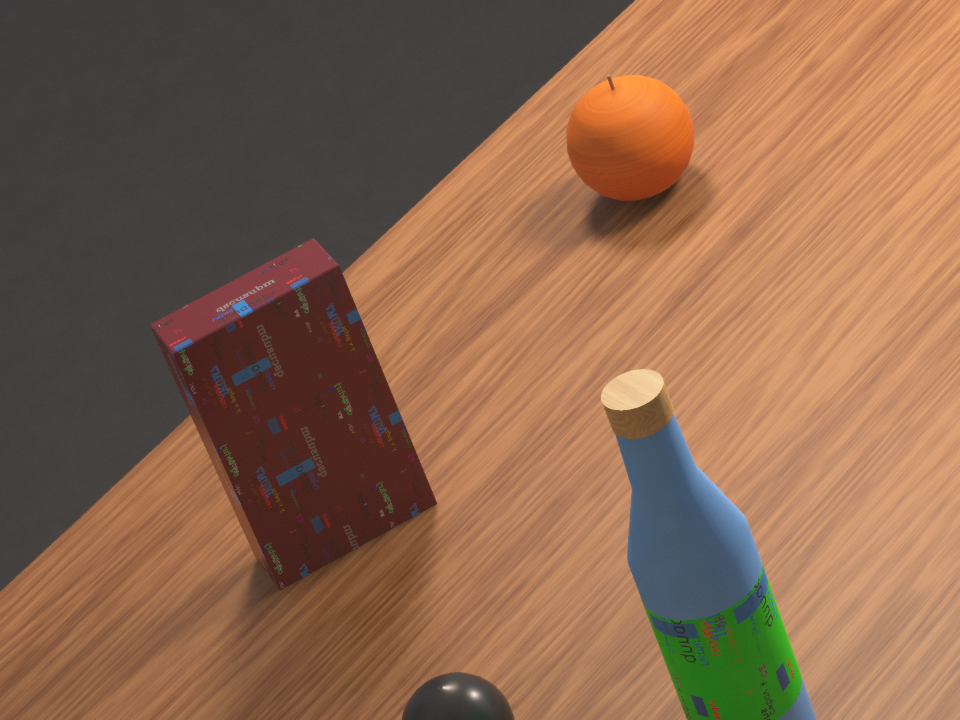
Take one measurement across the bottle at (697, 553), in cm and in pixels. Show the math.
Physical size ≈ 5.9 cm
Edge pixels: (633, 576), (751, 535)
Size in pixels = √((751 - 633)² + (576 - 535)²) = 125 px
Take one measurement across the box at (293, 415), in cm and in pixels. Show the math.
Physical size ≈ 10.6 cm
Edge pixels: (208, 454), (383, 375)
Size in pixels = √((383 - 208)² + (454 - 375)²) = 192 px
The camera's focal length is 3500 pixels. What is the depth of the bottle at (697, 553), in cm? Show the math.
Depth = focal length · physical size / size in pixels = 3500 · 5.9 / 125 = 165.2 cm
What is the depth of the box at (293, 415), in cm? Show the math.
Depth = focal length · physical size / size in pixels = 3500 · 10.6 / 192 = 193.2 cm
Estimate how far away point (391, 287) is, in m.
2.19
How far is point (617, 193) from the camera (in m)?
2.15
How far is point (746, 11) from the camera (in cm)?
232.3
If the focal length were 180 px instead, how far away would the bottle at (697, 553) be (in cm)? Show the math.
Depth = focal length · physical size / size in pixels = 180 · 5.9 / 125 = 8.5 cm
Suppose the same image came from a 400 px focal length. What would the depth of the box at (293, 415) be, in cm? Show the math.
Depth = focal length · physical size / size in pixels = 400 · 10.6 / 192 = 22.1 cm
